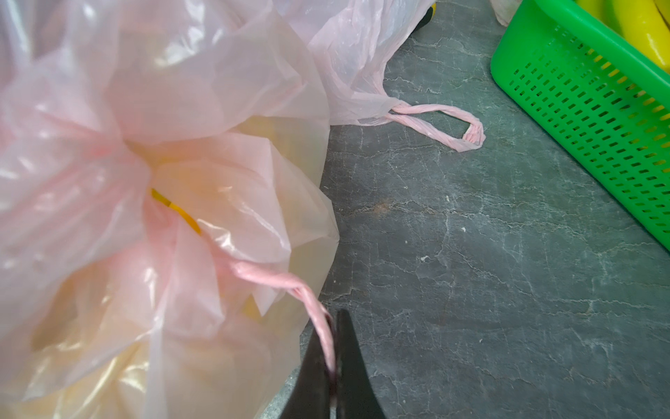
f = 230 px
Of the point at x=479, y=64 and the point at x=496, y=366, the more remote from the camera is the point at x=479, y=64.
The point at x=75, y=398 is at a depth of 6.4 cm.
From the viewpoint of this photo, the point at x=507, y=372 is 18.9 cm away.
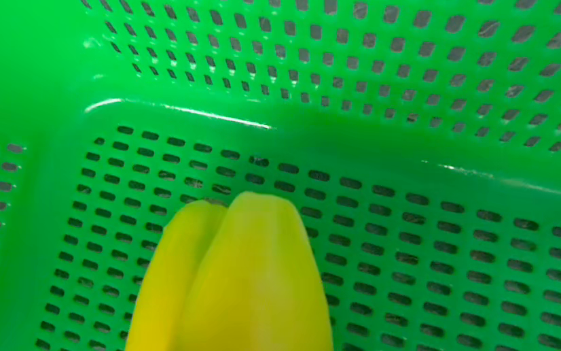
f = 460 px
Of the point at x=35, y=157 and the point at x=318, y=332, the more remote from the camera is the point at x=35, y=157.
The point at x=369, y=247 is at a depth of 17.3 cm.
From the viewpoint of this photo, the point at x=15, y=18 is 14.2 cm away.
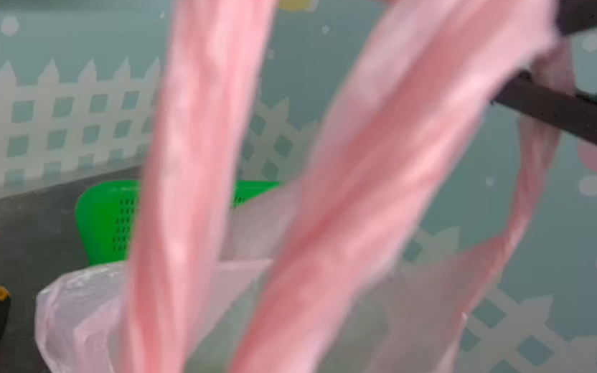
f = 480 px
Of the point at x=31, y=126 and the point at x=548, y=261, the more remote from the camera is the point at x=548, y=261.
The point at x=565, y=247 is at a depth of 65.2 cm.
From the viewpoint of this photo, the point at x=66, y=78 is 58.8 cm away.
